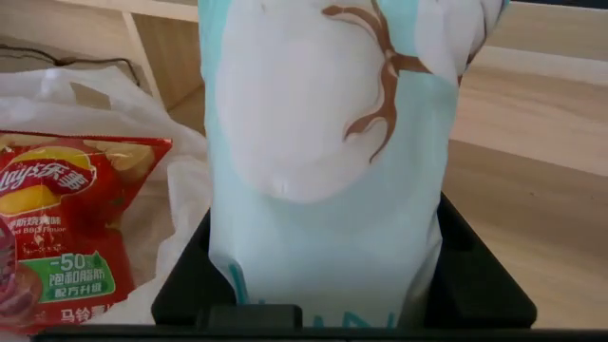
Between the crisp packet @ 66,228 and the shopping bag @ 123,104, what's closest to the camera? the crisp packet
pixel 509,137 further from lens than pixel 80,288 yes
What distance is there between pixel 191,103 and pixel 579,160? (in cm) 53.1 centimetres
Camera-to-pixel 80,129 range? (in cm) 33.2 centimetres
